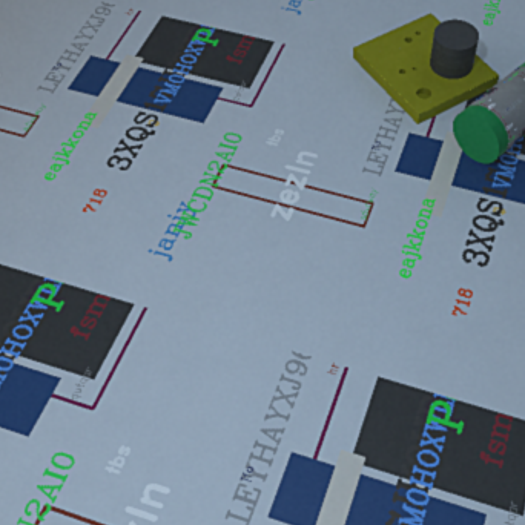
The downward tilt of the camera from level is 56 degrees.
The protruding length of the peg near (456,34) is 4 cm.
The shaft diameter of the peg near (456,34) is 5 cm.
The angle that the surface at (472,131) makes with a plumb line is 0 degrees.
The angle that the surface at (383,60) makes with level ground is 0 degrees.
